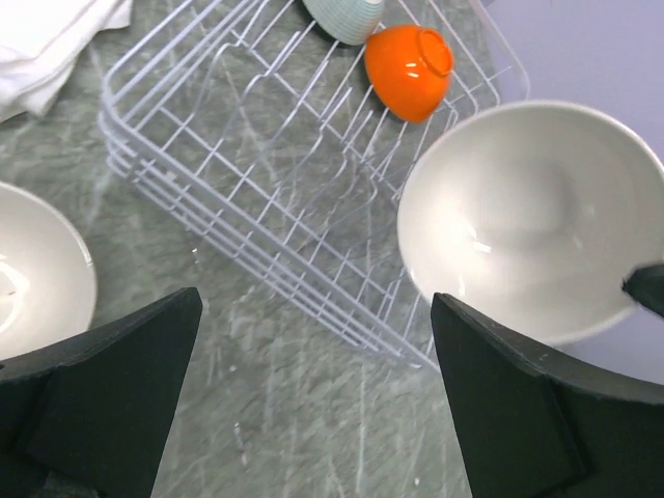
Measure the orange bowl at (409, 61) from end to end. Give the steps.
True span ≈ 10.3 cm
Edges: (393, 27), (432, 113)
Span in pixels = √((432 - 393)² + (113 - 27)²) = 94 px
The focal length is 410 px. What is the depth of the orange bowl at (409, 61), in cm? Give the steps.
Distance = focal length · true span / span in pixels = 410 · 10.3 / 94 = 44.9 cm
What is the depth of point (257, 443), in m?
0.326
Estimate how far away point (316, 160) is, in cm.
41.7
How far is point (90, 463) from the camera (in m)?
0.084
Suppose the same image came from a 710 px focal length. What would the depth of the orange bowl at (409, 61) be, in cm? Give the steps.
Distance = focal length · true span / span in pixels = 710 · 10.3 / 94 = 77.8 cm
